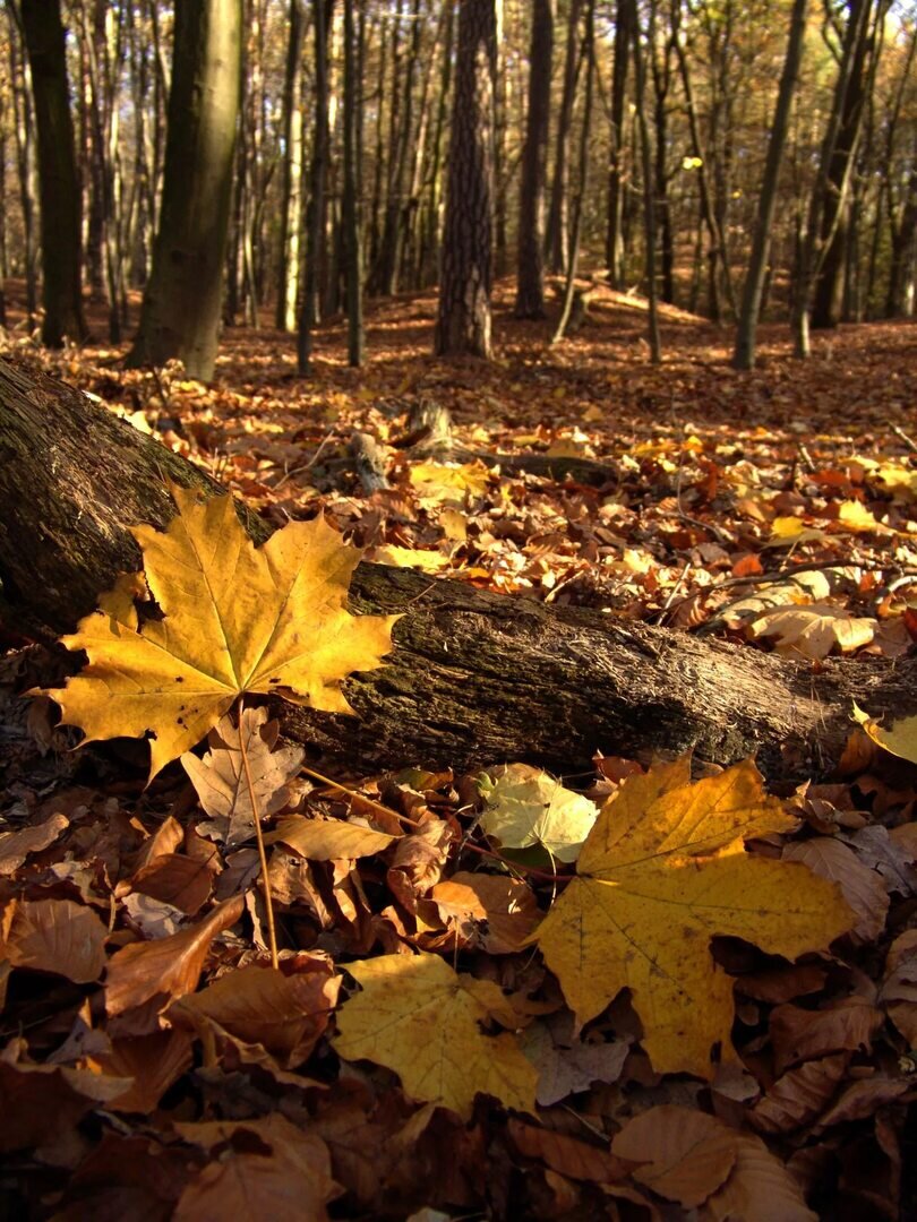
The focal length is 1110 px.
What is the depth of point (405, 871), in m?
0.476
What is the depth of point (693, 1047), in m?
0.407
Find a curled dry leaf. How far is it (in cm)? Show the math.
Position in the image: (219, 629)
Endpoints: (43, 693), (358, 559)
Size in pixels = √((358 − 43)² + (693 − 559)²) = 342 px
Real size ≈ 14.5 cm
Distance = focal length × real size ÷ size in pixels = 1110 × 14.5 ÷ 342 = 47.1 cm
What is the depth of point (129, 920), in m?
0.434
